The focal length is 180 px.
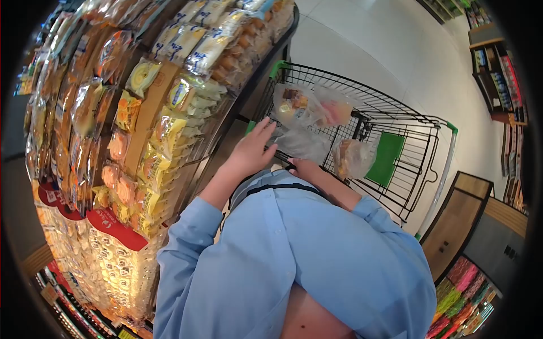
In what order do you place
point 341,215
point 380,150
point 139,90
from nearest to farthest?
point 341,215 < point 139,90 < point 380,150

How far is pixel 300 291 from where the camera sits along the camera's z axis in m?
0.183

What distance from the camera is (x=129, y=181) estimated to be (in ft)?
1.323

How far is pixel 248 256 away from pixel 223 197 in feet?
0.530

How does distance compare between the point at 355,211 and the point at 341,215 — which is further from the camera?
the point at 355,211

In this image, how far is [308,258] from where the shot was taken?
0.220m

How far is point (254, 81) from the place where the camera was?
671mm

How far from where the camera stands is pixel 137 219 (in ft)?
1.445

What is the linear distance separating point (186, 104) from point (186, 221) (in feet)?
0.977

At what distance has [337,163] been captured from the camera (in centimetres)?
89.2

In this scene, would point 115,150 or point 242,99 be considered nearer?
point 115,150

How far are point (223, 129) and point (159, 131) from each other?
33.3 centimetres

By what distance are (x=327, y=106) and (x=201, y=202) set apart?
2.299ft

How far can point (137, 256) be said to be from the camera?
0.459m

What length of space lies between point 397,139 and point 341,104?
1.076ft

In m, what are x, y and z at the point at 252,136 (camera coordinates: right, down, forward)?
(-0.040, -0.074, 0.425)

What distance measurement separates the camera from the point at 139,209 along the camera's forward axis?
0.454 metres

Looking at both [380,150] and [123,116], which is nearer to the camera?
[123,116]

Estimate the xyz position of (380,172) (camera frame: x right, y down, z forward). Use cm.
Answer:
(53.9, 3.1, 72.2)

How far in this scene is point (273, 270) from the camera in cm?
21.3

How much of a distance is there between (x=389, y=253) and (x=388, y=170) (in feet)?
2.075

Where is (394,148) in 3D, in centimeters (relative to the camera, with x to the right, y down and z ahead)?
(59.7, -8.3, 67.0)

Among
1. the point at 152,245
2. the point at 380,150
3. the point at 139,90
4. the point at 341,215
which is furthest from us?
the point at 380,150
